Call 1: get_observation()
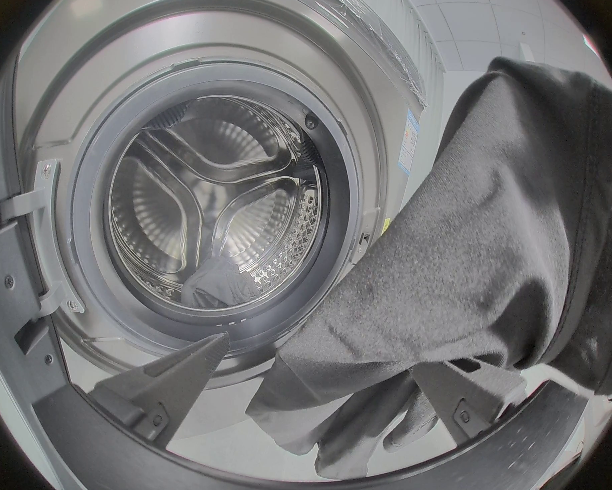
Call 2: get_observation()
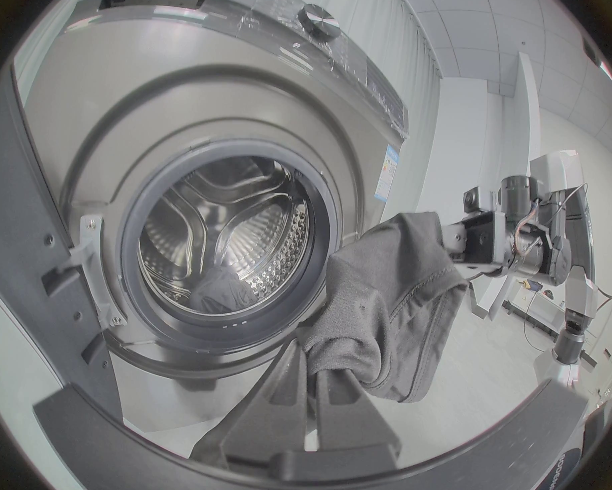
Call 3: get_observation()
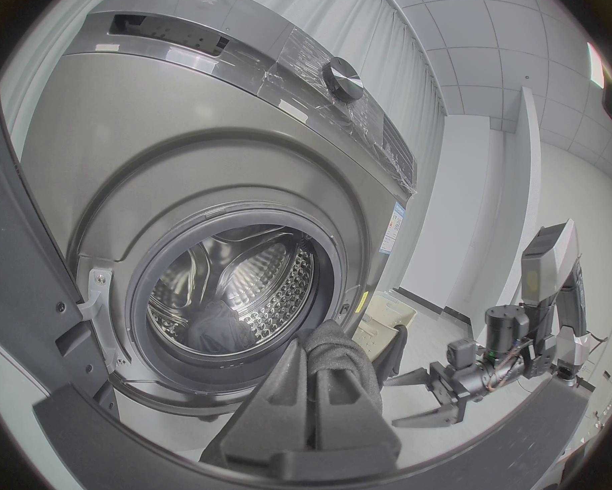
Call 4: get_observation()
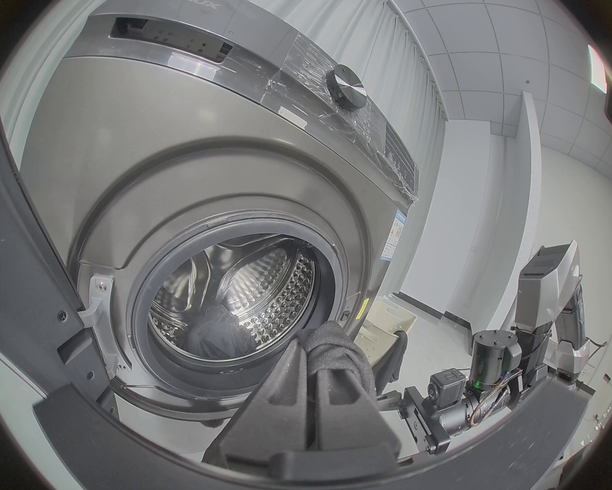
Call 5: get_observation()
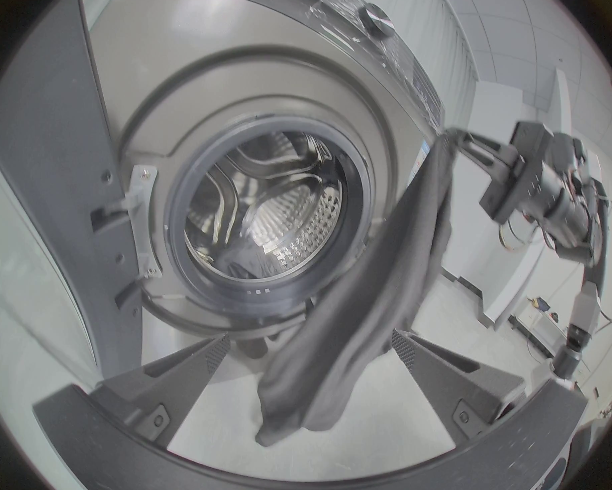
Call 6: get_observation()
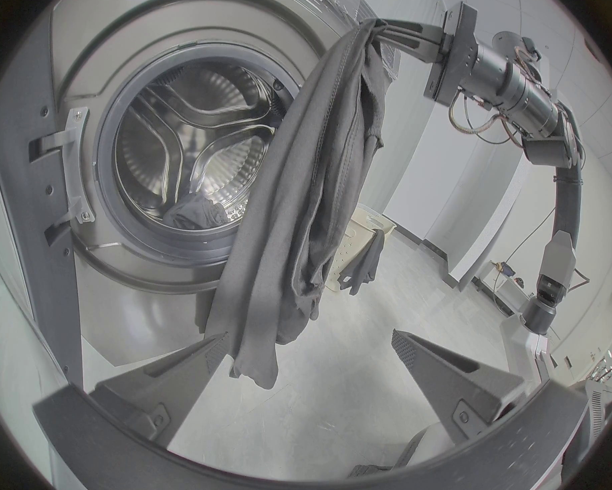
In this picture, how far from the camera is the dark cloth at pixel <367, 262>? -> I'd estimate 0.629 m.
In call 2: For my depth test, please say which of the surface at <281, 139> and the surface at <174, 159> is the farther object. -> The surface at <281, 139> is farther.
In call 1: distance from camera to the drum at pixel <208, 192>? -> Looks like 0.353 m.
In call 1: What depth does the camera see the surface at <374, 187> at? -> Looks like 0.253 m.
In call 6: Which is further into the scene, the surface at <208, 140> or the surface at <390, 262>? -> The surface at <390, 262>, I'd say.
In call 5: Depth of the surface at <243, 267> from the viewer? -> 0.363 m or so.
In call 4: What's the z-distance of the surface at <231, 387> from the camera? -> Somewhere near 0.237 m.
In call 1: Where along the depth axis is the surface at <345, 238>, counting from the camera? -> Maybe 0.254 m.
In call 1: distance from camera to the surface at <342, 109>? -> Somewhere near 0.169 m.
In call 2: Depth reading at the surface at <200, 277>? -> Looks like 0.453 m.
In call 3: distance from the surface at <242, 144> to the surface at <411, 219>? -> Just about 2.102 m.
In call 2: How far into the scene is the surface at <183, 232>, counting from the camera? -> Approximately 0.389 m.
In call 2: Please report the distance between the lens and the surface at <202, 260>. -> The depth is 0.441 m.
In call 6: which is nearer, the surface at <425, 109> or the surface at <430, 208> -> The surface at <425, 109> sits closer.
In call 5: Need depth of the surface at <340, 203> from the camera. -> Close to 0.366 m.
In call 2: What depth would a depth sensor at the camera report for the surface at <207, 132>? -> The surface at <207, 132> sits about 0.134 m away.
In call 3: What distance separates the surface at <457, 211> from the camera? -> 1.772 m, roughly.
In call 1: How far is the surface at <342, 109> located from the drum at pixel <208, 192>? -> 0.323 m
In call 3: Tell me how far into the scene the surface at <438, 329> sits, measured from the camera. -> Depth: 1.394 m.
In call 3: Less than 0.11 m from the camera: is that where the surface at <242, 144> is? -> No
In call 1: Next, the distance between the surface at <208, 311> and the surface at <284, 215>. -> roughly 0.326 m
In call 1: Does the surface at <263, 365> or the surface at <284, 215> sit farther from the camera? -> the surface at <284, 215>
